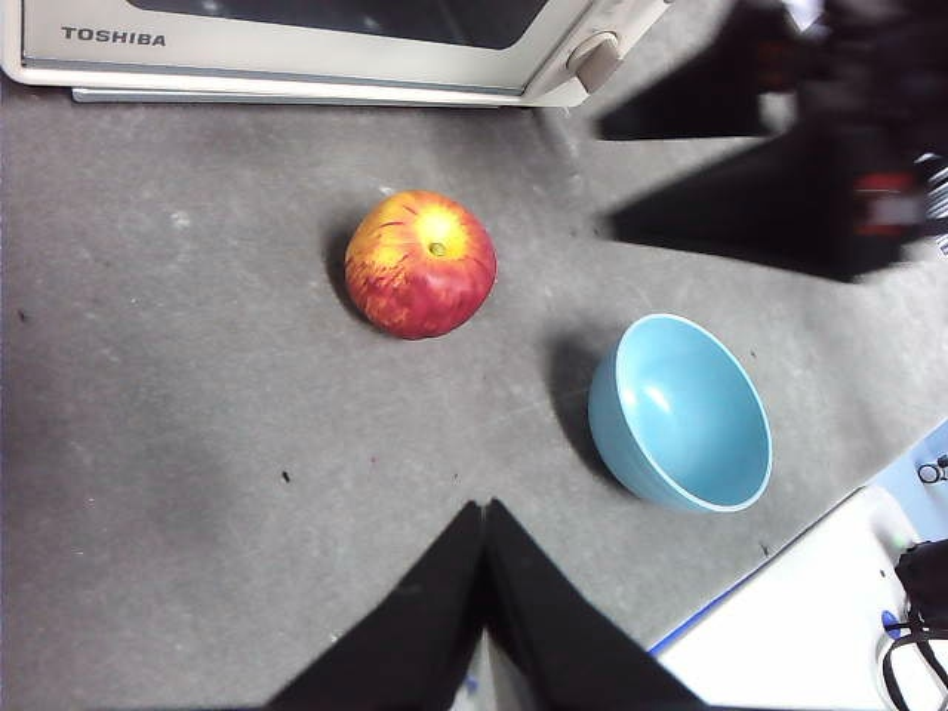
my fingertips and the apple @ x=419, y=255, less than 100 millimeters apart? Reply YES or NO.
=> NO
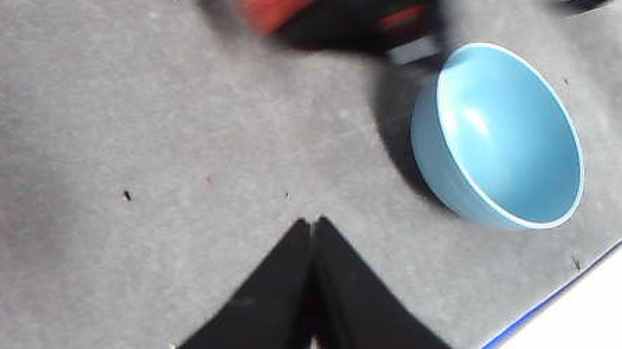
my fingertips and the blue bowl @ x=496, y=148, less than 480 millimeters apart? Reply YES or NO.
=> YES
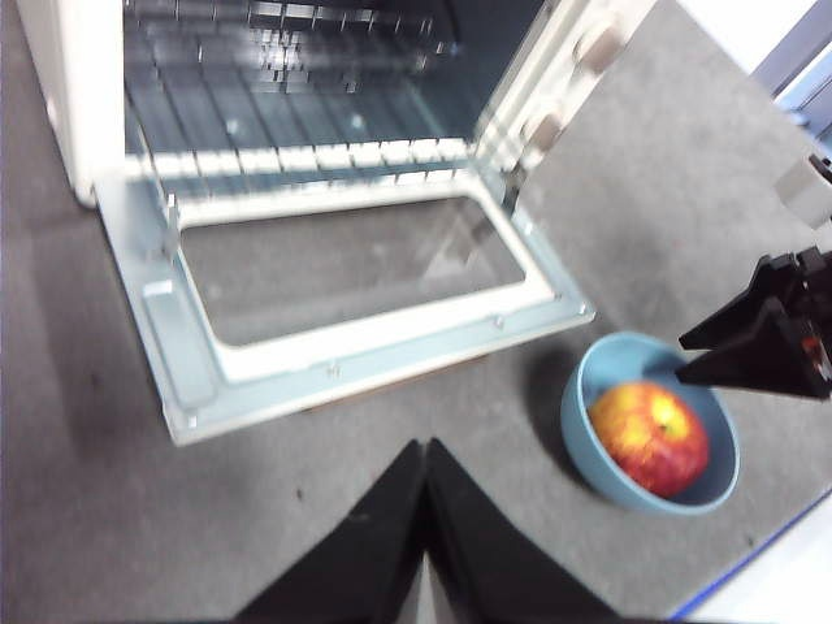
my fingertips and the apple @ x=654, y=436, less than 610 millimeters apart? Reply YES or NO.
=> YES
